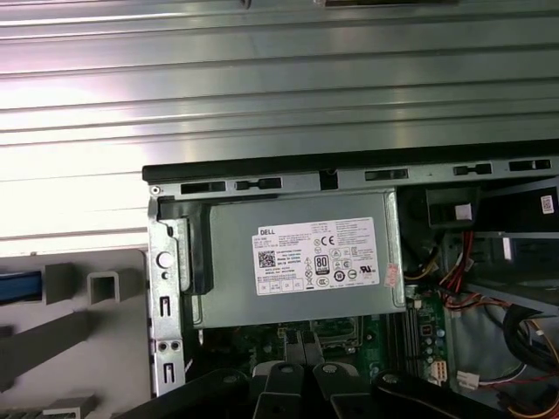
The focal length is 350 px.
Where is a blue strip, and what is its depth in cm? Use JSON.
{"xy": [17, 284], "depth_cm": 29.8}
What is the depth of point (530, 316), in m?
0.314
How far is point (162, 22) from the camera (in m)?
0.382
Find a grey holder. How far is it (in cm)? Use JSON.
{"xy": [105, 340], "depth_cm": 35.9}
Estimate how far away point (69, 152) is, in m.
0.373
